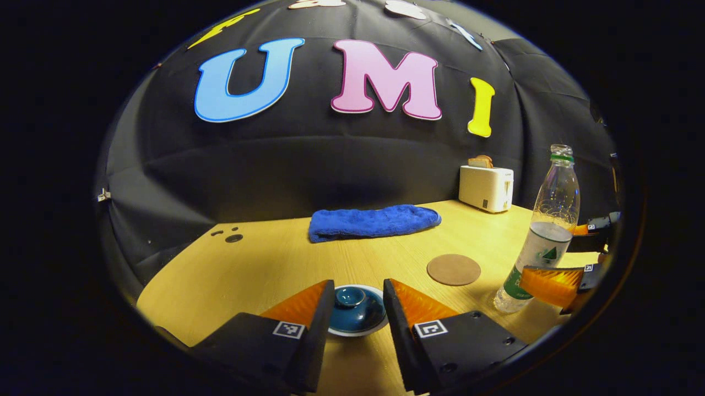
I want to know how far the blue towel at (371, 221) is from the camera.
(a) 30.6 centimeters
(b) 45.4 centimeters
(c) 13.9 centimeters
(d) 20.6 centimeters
b
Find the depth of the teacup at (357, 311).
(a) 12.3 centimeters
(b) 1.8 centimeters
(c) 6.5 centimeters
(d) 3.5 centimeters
a
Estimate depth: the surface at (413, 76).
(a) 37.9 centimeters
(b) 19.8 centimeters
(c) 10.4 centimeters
a
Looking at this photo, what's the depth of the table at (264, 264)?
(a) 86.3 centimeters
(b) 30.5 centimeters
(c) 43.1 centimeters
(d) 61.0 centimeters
b
